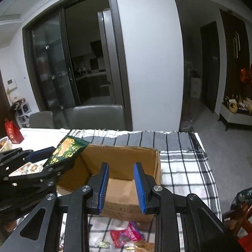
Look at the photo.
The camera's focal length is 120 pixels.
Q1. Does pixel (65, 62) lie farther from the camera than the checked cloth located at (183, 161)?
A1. yes

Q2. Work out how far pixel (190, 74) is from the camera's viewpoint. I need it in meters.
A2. 2.794 meters

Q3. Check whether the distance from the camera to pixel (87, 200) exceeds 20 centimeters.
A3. no

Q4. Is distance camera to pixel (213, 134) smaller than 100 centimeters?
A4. no

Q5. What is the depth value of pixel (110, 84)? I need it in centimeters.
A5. 154.1 centimeters

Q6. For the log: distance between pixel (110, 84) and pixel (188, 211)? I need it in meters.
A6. 1.631 meters

